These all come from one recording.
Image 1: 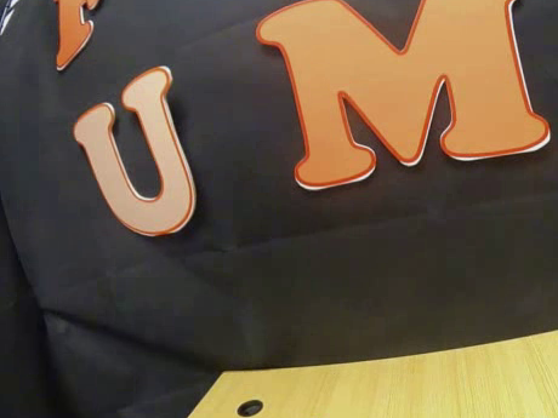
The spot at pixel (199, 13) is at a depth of 0.524 m.
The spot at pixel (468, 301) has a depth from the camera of 0.565 m.
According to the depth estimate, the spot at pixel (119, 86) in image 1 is 0.609 m from the camera.
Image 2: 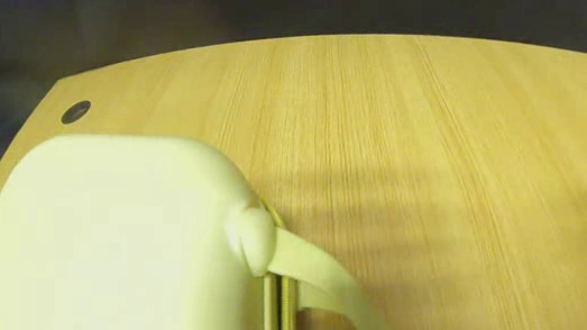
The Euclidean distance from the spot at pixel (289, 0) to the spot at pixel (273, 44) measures 0.081 m.
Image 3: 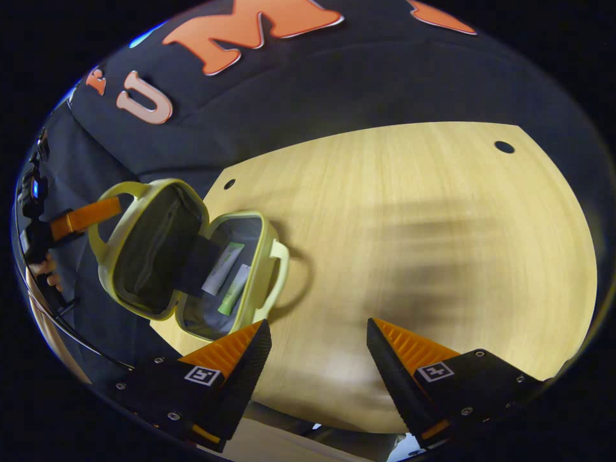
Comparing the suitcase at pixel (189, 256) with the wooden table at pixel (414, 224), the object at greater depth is the suitcase.
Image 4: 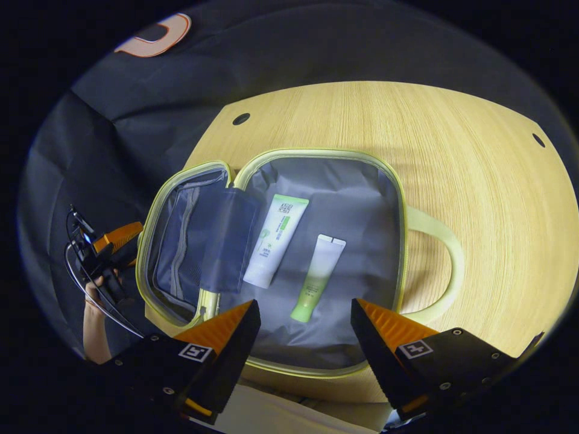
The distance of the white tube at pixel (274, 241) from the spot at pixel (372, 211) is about 0.135 m.
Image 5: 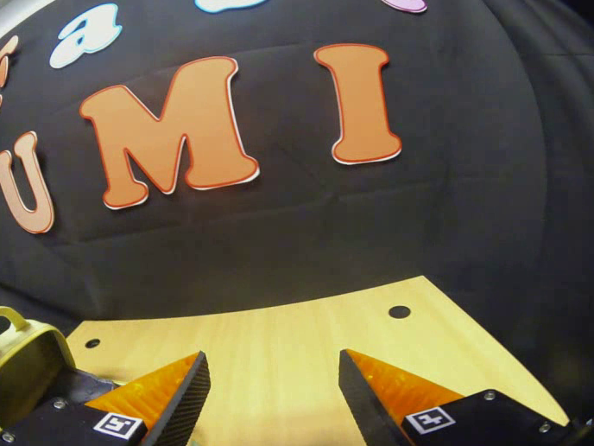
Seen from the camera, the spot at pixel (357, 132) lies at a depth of 0.540 m.
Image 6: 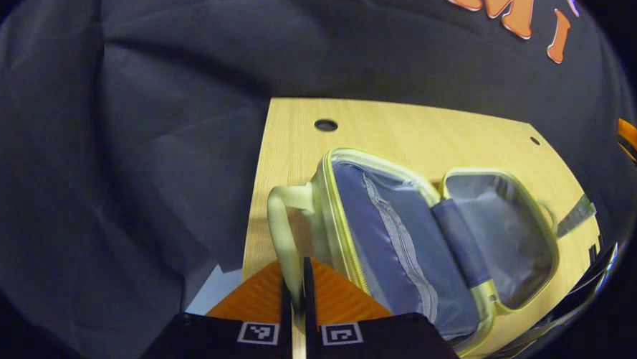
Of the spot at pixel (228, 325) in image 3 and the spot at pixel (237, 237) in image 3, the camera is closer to the spot at pixel (228, 325) in image 3.
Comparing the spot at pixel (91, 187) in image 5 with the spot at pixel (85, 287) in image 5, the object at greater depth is the spot at pixel (85, 287) in image 5.
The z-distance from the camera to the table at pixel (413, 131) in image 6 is 0.532 m.
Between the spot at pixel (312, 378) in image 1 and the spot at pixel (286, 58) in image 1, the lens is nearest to the spot at pixel (286, 58) in image 1.
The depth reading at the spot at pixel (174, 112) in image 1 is 0.591 m.
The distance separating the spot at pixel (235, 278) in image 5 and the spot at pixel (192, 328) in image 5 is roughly 0.190 m.
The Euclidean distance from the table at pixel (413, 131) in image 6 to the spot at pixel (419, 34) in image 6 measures 0.290 m.
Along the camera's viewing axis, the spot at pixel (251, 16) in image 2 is 0.479 m out.
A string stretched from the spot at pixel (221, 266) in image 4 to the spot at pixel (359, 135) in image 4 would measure 0.314 m.
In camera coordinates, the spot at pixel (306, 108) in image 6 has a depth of 0.552 m.
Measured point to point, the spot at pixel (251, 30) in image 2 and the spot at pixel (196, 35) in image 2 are 0.085 m apart.
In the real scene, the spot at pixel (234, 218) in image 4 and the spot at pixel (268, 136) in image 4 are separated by 0.240 m, point to point.
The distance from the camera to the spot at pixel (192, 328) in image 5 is 0.630 m.
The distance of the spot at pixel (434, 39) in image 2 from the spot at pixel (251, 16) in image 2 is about 0.274 m.
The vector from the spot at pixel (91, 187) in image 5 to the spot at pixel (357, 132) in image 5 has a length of 0.594 m.
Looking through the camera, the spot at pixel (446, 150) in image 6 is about 0.498 m away.
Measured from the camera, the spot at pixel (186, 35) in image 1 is 0.541 m away.
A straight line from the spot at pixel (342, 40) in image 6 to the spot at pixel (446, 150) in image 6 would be 0.392 m long.
